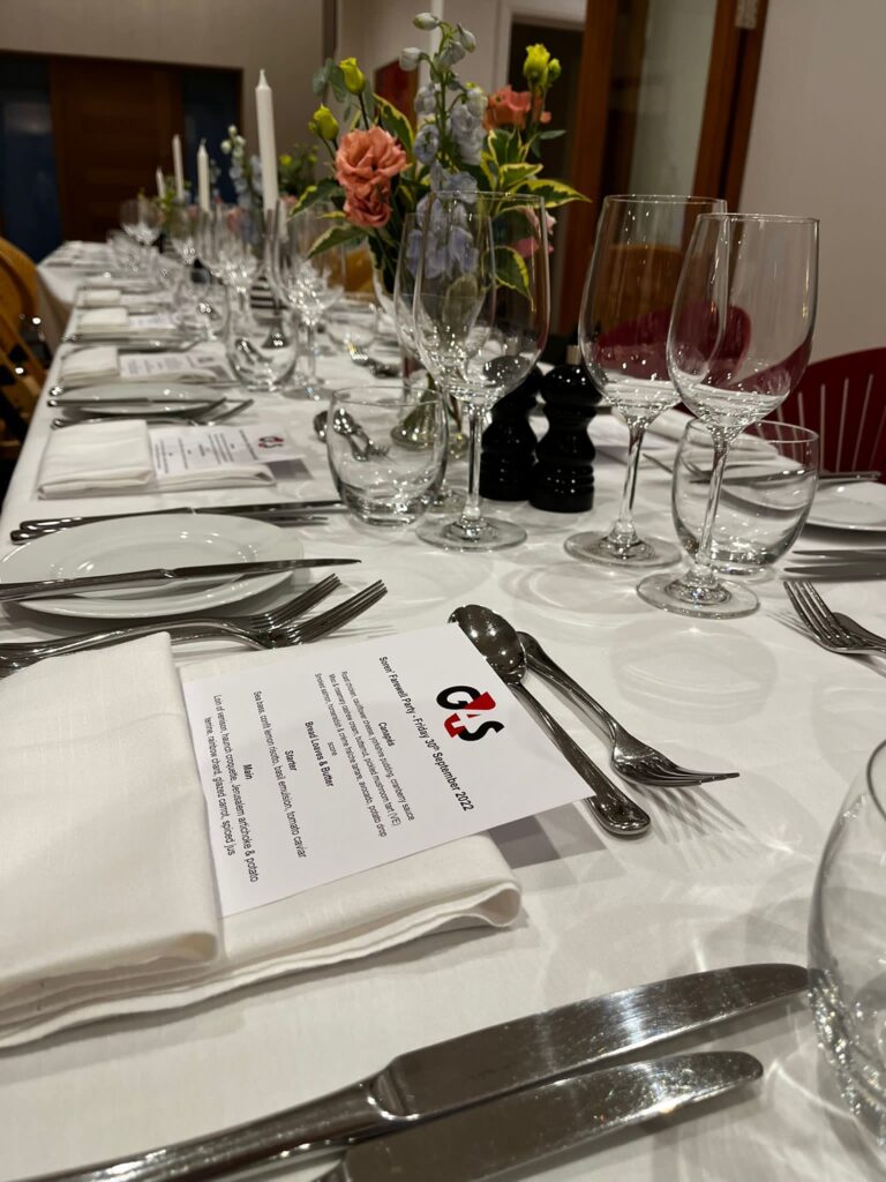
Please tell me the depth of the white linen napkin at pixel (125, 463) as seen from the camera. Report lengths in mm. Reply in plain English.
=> The white linen napkin at pixel (125, 463) appears at a camera distance of 963 mm.
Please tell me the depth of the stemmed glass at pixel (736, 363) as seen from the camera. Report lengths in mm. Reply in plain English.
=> The stemmed glass at pixel (736, 363) appears at a camera distance of 770 mm.
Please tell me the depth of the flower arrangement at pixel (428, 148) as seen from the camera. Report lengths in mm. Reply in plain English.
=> The flower arrangement at pixel (428, 148) appears at a camera distance of 911 mm.
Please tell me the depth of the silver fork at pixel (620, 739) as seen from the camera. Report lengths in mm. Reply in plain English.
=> The silver fork at pixel (620, 739) appears at a camera distance of 637 mm.
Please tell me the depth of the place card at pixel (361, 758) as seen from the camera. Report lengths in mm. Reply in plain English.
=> The place card at pixel (361, 758) appears at a camera distance of 598 mm.
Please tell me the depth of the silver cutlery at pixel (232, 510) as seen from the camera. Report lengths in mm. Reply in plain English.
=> The silver cutlery at pixel (232, 510) appears at a camera distance of 895 mm.
